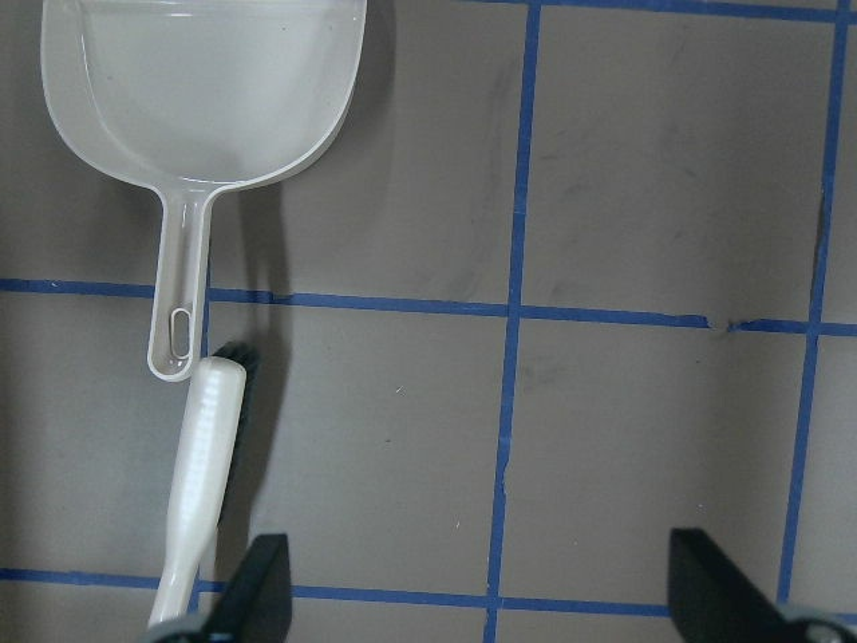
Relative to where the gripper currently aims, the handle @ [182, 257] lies 17.8 centimeters to the left and 7.4 centimeters up.
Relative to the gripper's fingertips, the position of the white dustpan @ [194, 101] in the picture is higher.
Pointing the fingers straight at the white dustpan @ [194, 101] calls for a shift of 19.5 centimeters to the left and 19.3 centimeters up.
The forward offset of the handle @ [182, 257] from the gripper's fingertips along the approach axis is 25.7 centimeters.
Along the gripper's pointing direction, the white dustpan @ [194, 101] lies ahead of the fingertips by 33.2 centimeters.
